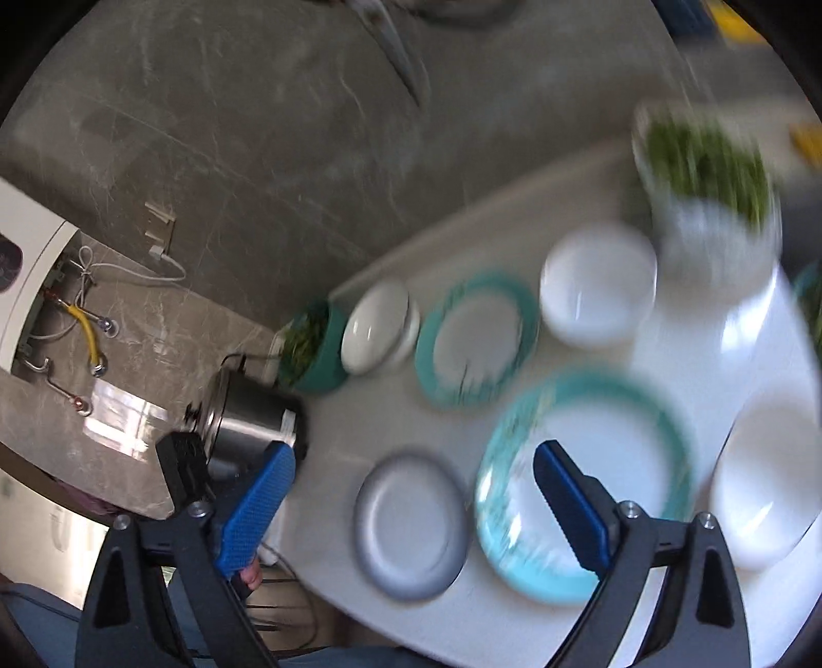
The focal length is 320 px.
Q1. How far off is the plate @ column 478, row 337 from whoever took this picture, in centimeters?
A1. 38.1 centimetres

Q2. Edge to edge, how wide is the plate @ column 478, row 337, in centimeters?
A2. 18.0 centimetres

